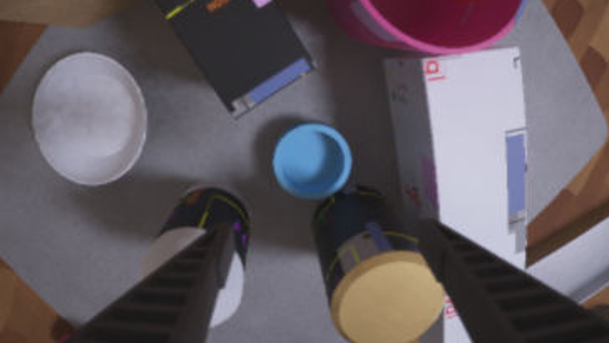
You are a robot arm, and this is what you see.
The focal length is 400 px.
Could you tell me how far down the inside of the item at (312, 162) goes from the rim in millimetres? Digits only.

20

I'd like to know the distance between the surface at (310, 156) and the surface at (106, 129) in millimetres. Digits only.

160

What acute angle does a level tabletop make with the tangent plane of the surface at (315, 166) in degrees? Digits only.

0

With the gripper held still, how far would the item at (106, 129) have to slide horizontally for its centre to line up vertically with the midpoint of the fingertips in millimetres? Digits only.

162

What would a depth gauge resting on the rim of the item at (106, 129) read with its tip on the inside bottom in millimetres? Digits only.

22

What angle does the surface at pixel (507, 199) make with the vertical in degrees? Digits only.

90

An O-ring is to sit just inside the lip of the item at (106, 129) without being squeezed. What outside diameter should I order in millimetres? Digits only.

95

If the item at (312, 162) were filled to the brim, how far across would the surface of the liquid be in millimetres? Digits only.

46

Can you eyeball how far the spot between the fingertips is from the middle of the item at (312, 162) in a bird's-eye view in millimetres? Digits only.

6

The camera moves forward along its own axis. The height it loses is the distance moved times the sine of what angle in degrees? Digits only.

74

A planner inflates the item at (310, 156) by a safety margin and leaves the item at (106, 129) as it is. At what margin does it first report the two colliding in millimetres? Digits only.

92

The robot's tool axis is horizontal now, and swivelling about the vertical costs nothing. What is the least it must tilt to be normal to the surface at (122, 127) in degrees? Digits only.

89

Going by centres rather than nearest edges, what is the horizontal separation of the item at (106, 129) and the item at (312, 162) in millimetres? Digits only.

168

